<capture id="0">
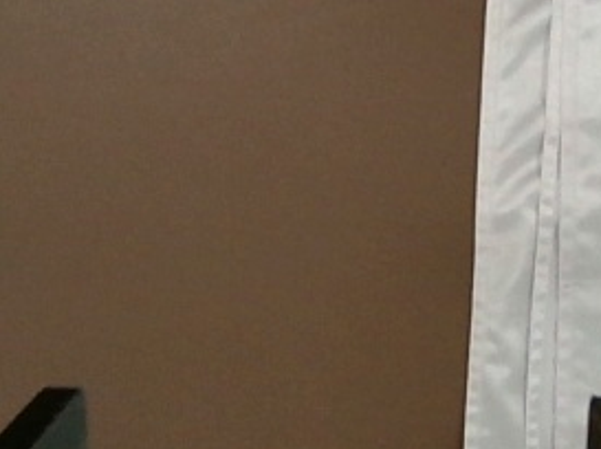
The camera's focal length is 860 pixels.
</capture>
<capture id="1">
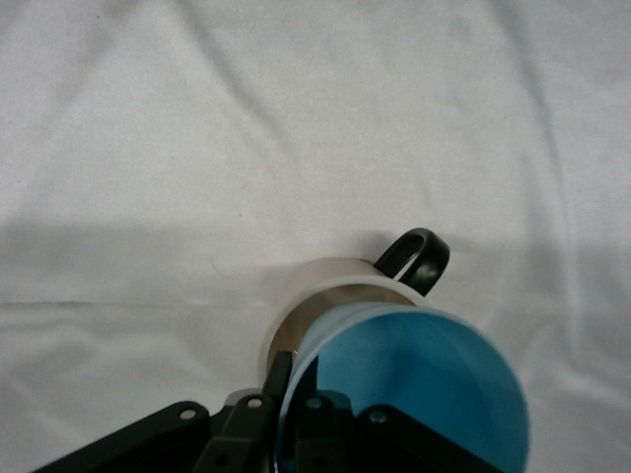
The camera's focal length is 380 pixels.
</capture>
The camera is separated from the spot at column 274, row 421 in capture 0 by sixty-four centimetres.
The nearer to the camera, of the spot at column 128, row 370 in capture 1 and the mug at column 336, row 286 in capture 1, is the mug at column 336, row 286 in capture 1.
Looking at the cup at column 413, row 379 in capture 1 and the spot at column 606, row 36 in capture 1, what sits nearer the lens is the cup at column 413, row 379 in capture 1.
